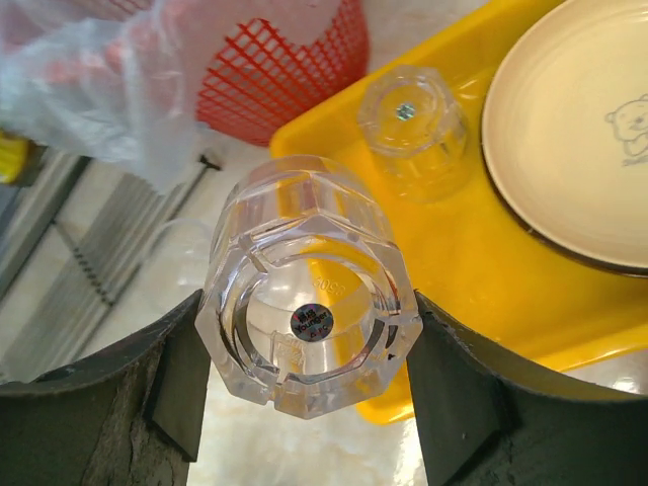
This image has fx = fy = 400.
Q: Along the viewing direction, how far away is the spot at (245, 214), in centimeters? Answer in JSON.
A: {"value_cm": 12.1}
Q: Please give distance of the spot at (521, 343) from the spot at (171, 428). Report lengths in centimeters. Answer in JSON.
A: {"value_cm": 26.9}
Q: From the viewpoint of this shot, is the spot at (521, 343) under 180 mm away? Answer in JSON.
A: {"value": false}
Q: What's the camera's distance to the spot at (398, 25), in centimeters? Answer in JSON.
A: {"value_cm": 37.6}
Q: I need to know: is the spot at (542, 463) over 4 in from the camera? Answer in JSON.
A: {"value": false}
